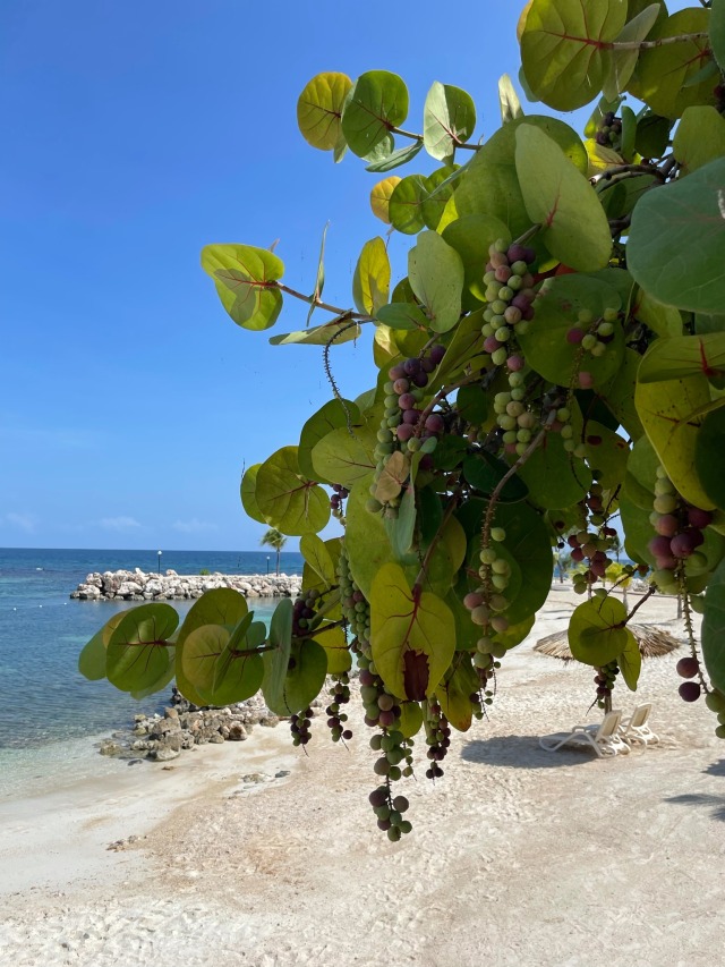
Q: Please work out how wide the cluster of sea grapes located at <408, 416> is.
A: Best guess: 6.3 cm.
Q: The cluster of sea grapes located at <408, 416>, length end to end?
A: Roughly 18.2 cm at its longest.
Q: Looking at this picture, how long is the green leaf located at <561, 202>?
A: It's about 16.7 cm long.
